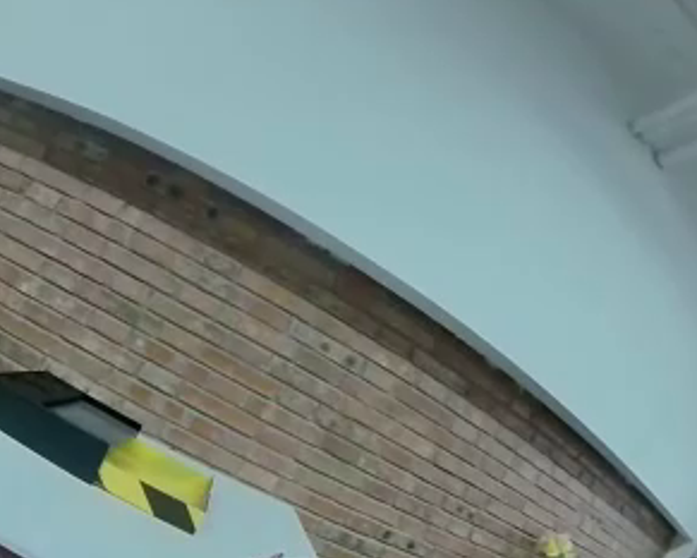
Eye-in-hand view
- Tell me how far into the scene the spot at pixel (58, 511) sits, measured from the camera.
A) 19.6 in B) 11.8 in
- B
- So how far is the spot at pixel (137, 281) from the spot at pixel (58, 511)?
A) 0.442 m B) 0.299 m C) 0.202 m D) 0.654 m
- D
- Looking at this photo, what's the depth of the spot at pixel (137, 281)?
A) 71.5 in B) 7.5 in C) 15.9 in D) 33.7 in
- D
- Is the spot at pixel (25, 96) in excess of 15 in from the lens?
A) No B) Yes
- B
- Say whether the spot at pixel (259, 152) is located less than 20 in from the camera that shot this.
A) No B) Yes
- A
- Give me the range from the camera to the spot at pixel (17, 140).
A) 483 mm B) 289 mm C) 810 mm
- C
